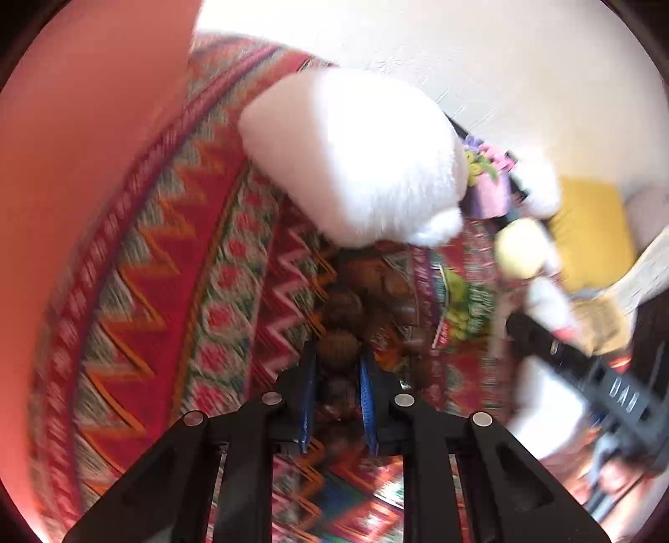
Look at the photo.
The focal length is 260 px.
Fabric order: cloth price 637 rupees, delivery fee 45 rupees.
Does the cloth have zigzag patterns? Yes, it does.
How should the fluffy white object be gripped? Close the jaws gently around its soft body so it isn't squashed or torn.
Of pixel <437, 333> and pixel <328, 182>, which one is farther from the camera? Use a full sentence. Between pixel <437, 333> and pixel <328, 182>, the one that lies farther from the camera is pixel <437, 333>.
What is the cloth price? 637 rupees
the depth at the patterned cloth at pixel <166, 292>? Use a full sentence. The range from the camera to the patterned cloth at pixel <166, 292> is 11.4 centimeters.
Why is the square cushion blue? The square cushion is yellow, not blue.
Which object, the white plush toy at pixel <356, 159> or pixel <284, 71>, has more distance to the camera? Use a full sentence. Between pixel <284, 71> and the white plush toy at pixel <356, 159>, the one that lies farther from the camera is pixel <284, 71>.
